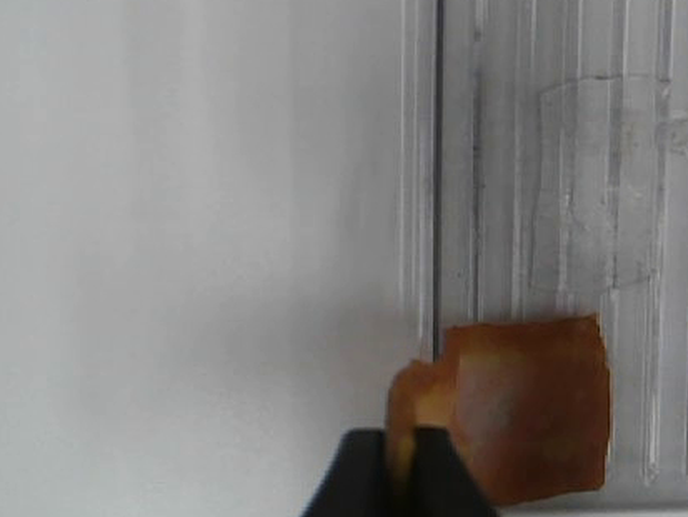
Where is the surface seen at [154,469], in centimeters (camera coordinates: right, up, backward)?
(-4.5, -5.0, -20.0)

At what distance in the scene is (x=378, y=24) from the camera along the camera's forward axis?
19.2 centimetres

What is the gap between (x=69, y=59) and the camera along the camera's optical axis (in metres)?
0.193

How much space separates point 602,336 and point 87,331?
0.123 metres

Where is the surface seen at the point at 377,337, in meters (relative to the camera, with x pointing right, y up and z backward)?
(0.008, -0.019, -0.198)

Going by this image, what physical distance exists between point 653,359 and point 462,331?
0.048 meters

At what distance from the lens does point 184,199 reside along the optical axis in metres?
0.195

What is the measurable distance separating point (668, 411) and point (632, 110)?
74 millimetres

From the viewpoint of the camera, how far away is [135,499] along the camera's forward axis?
7.87 inches

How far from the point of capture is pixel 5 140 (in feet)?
0.636

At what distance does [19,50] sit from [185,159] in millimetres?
44

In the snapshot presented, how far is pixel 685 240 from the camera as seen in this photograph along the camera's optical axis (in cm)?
19.6

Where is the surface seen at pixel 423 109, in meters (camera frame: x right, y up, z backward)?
(0.019, 0.035, -0.194)

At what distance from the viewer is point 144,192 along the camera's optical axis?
7.68 inches

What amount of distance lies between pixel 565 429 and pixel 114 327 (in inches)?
4.30

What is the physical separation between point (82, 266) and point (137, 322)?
0.71 inches

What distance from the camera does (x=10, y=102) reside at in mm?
193

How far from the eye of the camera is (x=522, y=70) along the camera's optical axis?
0.635ft
